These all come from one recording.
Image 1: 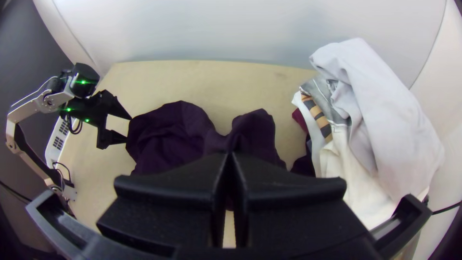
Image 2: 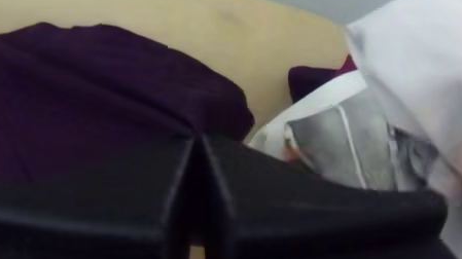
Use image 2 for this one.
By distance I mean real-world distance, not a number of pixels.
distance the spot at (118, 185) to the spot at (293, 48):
31.3 cm
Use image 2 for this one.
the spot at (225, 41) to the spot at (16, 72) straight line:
19.5 cm
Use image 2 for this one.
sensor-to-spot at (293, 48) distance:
34.4 cm
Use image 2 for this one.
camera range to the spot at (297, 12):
36.0 cm
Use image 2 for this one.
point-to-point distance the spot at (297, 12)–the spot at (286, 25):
2.3 cm
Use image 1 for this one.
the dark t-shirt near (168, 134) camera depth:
36.3 cm
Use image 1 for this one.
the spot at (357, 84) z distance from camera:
16.9 cm
